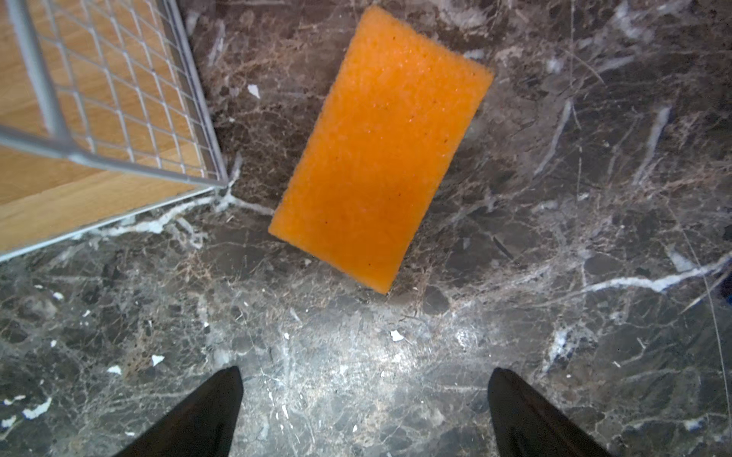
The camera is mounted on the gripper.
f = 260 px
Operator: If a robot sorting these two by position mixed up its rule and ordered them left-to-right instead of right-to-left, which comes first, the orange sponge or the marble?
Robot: the orange sponge
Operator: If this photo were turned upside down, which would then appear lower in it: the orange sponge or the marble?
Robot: the orange sponge
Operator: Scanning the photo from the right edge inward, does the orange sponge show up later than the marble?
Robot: yes
